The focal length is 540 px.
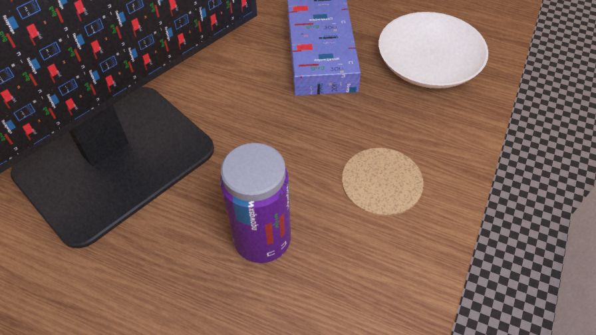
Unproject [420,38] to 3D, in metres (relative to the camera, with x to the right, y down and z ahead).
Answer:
(0.188, -0.199, 0.823)

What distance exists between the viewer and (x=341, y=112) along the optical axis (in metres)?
0.75

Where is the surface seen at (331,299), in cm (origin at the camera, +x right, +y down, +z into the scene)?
(3.7, 14.4, 58.6)

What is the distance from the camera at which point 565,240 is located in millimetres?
1456

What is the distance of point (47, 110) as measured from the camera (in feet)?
1.87

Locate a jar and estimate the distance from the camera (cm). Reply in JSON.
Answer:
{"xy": [257, 201], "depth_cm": 50.9}

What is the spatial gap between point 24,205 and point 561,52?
71.81 inches

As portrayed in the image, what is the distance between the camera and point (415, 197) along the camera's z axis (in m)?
0.66

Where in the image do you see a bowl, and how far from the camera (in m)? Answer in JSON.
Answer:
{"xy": [433, 49], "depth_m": 0.814}

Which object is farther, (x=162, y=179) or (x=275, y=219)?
(x=162, y=179)

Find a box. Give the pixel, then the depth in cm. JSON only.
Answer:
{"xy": [322, 47], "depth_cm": 76.7}

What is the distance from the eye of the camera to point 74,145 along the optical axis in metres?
0.70

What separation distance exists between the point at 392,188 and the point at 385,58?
213mm

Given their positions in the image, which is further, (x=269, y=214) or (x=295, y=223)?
(x=295, y=223)

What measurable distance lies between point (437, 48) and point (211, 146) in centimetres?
37.7

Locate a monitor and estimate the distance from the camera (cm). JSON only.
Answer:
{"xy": [78, 92], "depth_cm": 58.5}

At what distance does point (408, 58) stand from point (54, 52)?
1.607 ft

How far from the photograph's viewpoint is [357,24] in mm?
855

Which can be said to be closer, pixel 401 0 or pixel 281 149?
pixel 281 149

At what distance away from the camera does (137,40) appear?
60.2cm

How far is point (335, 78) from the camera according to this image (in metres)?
0.74
